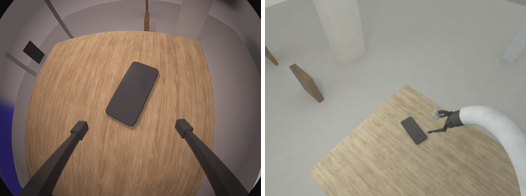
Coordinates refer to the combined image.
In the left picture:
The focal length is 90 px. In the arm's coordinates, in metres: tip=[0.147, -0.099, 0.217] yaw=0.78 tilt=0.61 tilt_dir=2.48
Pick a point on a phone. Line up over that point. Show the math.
Phone: pixel (132, 93)
Going straight down, the gripper lands at: (137, 125)
Offset right in the image ≈ -0.008 m
Offset up in the image ≈ 0.073 m
Image right, in the arm's axes = (cos(yaw), sin(yaw)) = (cos(0.78), sin(0.78)) = (0.711, 0.703)
Image up, in the arm's axes = (-sin(yaw), cos(yaw)) = (-0.703, 0.711)
Move = offset right × image right + offset up × image up = -0.008 × (0.711, 0.703) + 0.073 × (-0.703, 0.711) = (-0.057, 0.046) m
Goal = tip + move = (0.147, -0.099) + (-0.057, 0.046) = (0.090, -0.053) m
Distance to move = √((-0.057)² + 0.046²) = 0.073 m
Already lined up (within 0.02 m)? 0.073 ≥ 0.02, so no
